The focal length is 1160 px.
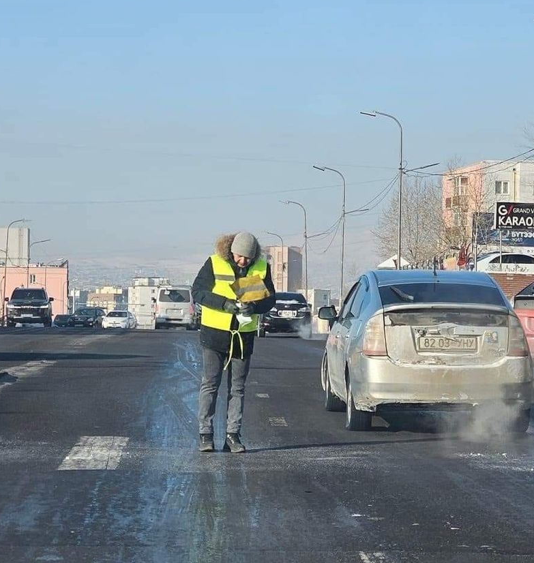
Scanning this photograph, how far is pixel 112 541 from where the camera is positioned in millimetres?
6135

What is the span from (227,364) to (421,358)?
6.26 feet

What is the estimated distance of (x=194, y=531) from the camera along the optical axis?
6392 millimetres

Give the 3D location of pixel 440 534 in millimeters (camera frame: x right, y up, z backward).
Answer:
(959, -1397, -6401)

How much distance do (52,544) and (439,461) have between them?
13.2ft

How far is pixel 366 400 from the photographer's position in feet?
34.9

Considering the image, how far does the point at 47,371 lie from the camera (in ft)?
58.6

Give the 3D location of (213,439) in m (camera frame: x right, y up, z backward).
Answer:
(-0.47, -1.39, -10.18)

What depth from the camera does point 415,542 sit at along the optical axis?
20.4 ft

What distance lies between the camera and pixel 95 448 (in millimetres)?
9670

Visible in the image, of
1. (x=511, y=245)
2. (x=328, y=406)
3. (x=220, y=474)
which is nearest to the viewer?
(x=220, y=474)

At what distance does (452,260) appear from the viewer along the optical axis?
79.5 meters

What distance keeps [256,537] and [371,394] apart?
441cm

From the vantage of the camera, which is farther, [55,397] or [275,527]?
[55,397]

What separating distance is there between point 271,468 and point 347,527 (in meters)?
2.15

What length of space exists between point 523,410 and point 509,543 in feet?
15.2

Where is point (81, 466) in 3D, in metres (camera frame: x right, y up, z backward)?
(-1.39, -1.39, -8.71)

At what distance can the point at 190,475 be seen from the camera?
8.28 meters

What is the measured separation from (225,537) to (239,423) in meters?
3.30

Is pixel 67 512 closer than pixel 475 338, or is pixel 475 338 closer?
pixel 67 512

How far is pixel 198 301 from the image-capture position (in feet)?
31.5

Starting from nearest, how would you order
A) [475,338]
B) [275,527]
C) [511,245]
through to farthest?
[275,527] → [475,338] → [511,245]

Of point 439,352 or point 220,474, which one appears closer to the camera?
point 220,474
